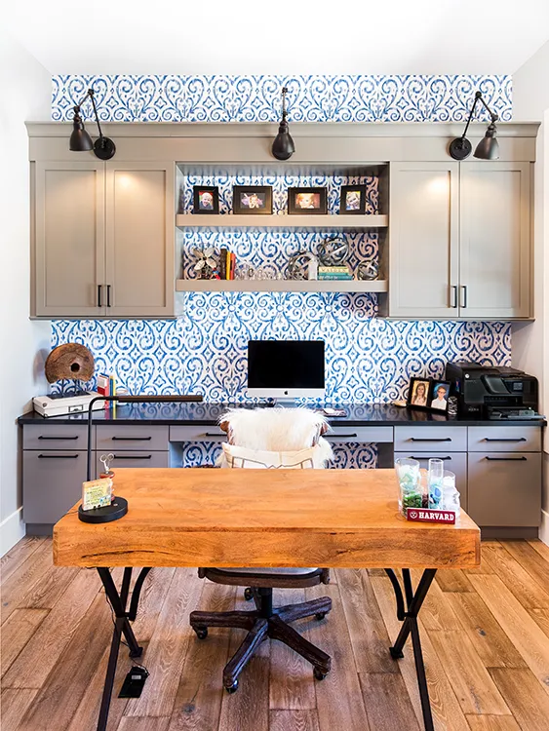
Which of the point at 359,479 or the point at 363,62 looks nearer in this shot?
the point at 359,479

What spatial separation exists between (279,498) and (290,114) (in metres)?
3.02

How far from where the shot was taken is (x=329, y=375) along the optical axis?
3855mm

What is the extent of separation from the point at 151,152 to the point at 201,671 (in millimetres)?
3024

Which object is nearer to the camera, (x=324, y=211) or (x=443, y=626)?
(x=443, y=626)

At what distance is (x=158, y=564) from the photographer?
5.12 ft

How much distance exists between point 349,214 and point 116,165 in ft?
5.26

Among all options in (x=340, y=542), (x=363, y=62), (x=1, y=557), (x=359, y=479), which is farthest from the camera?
(x=363, y=62)

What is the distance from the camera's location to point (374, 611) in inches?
97.2

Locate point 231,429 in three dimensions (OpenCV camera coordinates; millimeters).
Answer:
(-197, 294, 2373)

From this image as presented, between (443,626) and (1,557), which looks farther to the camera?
(1,557)

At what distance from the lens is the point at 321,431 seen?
2.38 metres

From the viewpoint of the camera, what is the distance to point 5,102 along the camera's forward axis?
10.4 feet

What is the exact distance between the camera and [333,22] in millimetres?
3088

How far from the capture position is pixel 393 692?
6.24ft

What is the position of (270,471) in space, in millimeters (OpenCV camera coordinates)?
(-16, 436, 2129)

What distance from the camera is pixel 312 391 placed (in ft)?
11.8

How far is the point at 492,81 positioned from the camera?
3.78m

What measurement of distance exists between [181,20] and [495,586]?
366cm

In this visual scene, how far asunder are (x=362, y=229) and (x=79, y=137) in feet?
6.29

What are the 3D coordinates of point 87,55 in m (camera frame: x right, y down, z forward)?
(-1.27, -2.10, 3.49)

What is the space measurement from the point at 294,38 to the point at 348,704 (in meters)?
3.58

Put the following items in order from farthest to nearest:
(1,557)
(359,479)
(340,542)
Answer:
1. (1,557)
2. (359,479)
3. (340,542)
